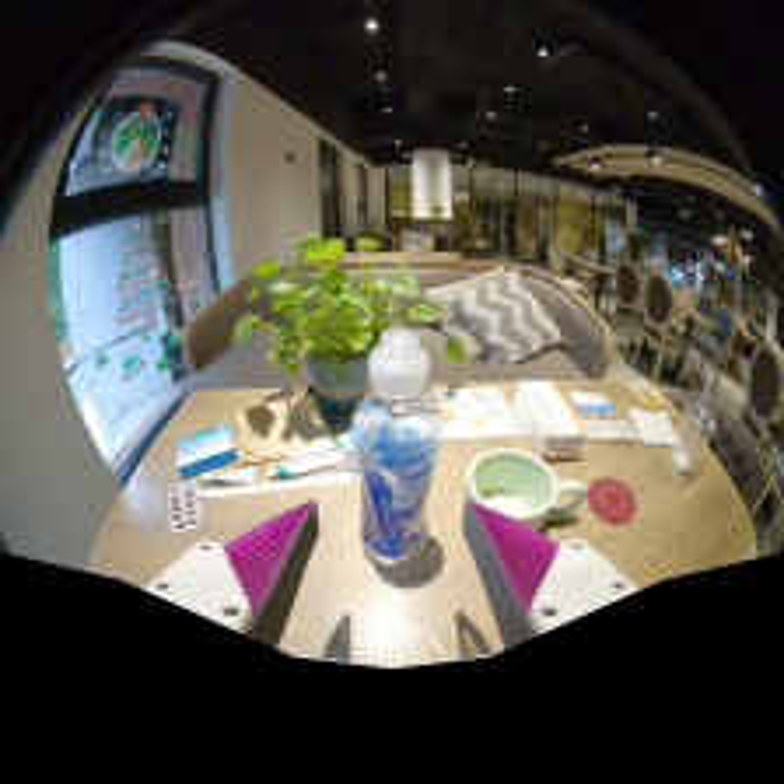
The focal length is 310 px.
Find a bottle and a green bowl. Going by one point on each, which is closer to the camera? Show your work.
Bottle: pixel (397, 449), depth ≈ 20.7 cm
Green bowl: pixel (516, 484), depth ≈ 34.5 cm
Depths: 20.7 < 34.5
Closer to the camera: bottle
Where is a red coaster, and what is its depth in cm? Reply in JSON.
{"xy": [614, 502], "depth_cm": 32.9}
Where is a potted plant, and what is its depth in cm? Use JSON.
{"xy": [334, 327], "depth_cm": 42.7}
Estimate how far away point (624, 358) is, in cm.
242.8
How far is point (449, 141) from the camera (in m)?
3.704
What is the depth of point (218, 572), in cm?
7.4
